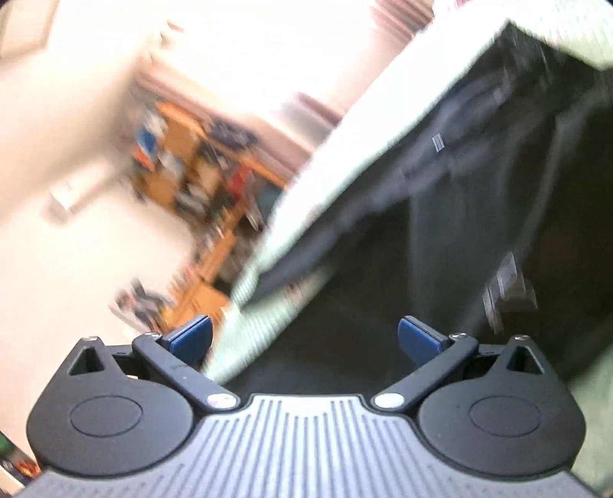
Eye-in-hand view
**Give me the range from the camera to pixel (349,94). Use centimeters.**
221.5 cm

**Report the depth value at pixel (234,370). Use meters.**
0.558 m

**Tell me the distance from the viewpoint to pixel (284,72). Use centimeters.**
215.1 cm

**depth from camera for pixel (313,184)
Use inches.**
41.9 in

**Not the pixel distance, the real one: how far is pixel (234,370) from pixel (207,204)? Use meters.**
2.374 m

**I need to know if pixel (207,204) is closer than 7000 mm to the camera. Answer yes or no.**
yes

